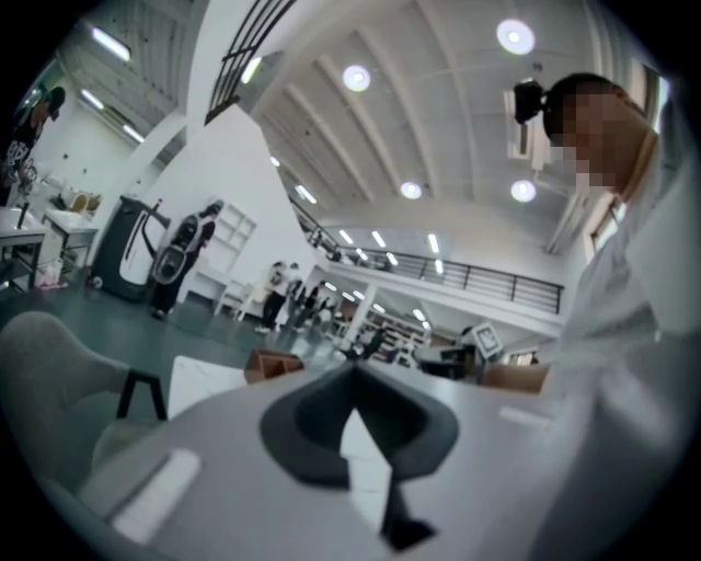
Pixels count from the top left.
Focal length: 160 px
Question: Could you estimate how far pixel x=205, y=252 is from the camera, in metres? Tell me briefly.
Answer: Its depth is about 2.36 m.

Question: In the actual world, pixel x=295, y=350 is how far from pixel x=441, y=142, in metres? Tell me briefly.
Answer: Looks like 6.40 m.

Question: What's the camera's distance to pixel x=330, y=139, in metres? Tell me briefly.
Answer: It's roughly 4.66 m from the lens.

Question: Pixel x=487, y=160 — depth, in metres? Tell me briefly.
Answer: Around 3.09 m.

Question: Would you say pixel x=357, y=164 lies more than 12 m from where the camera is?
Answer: nope

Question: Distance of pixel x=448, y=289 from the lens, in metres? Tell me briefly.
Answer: Roughly 3.90 m.

